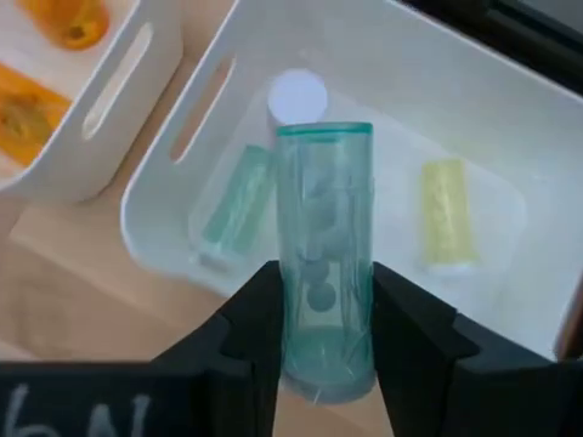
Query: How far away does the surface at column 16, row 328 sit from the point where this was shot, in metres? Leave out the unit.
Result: 0.203
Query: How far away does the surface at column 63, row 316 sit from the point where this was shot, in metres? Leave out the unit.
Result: 0.206
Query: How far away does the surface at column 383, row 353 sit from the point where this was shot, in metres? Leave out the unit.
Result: 0.086
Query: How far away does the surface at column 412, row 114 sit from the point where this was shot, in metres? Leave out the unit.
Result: 0.224
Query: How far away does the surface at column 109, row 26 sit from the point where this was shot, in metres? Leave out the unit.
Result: 0.227
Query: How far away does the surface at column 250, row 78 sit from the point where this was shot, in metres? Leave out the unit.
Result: 0.223
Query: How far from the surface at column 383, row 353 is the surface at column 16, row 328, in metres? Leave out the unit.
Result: 0.204
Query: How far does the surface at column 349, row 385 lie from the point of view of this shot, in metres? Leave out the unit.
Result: 0.091
